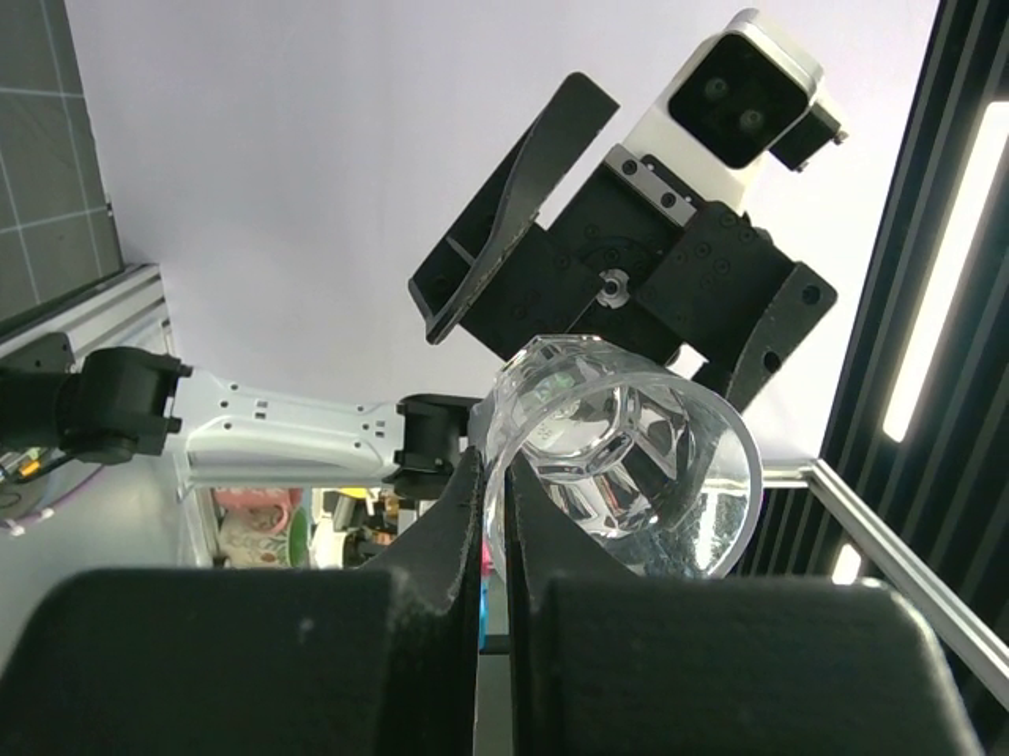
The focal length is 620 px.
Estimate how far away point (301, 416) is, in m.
0.522
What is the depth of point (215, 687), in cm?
3.1
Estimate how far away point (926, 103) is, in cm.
225.8
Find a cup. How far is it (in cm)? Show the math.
Pixel: (246, 539)
Edge pixels: (218, 537), (308, 537)
Apparent span = 308 − 218 = 90 px
Real span ≈ 13.9 cm
Distance from the camera = focal length × real span ÷ apparent span = 620 × 13.9 ÷ 90 = 95.8 cm
